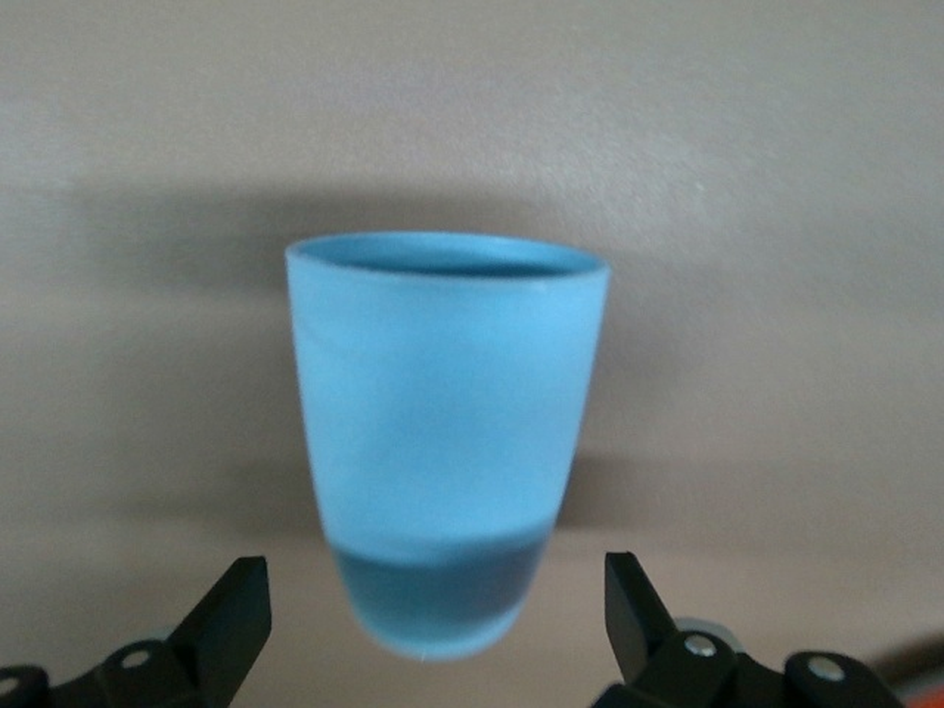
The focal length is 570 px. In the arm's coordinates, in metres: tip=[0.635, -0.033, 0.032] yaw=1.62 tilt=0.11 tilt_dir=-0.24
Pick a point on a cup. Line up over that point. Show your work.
Cup: pixel (444, 450)
Going straight down, the gripper lands at: (438, 564)
Offset right in the picture ≈ 0.005 m
Offset up in the picture ≈ 0.050 m
Picture right, in the arm's axes = (cos(yaw), sin(yaw)) = (cos(1.62), sin(1.62)) = (-0.049, 0.999)
Picture up, in the arm's axes = (-sin(yaw), cos(yaw)) = (-0.999, -0.049)
Move = offset right · picture right + offset up · picture up = 0.005 · (-0.049, 0.999) + 0.050 · (-0.999, -0.049) = (-0.050, 0.003) m
Goal = tip + move = (0.635, -0.033) + (-0.050, 0.003) = (0.585, -0.030) m
Distance to move = √((-0.050)² + 0.003²) = 0.050 m
Lined up before the move (within 0.02 m)? 0.050 ≥ 0.02, so no
